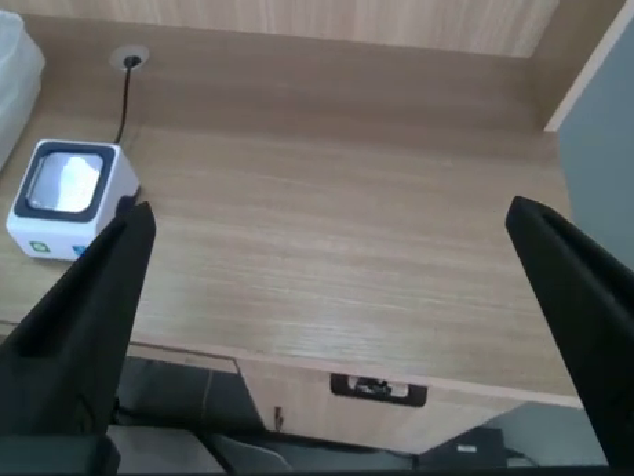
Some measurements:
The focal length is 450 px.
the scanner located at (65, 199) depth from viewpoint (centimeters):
43.5
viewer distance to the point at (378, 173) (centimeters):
55.0
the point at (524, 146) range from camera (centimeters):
58.5
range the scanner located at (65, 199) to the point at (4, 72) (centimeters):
19.8
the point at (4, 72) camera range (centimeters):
49.8
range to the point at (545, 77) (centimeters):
61.1
